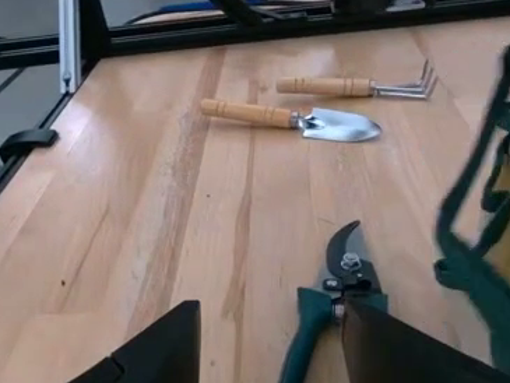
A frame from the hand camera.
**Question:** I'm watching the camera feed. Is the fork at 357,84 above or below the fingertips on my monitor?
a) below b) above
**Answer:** b

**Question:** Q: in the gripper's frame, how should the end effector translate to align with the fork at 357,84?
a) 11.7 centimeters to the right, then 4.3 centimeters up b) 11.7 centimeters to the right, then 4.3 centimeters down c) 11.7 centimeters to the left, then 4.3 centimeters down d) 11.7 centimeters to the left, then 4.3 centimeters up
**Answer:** a

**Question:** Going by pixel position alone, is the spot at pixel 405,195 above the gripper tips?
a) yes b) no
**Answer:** a

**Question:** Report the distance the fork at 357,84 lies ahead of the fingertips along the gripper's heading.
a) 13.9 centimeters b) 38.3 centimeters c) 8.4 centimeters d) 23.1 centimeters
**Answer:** b

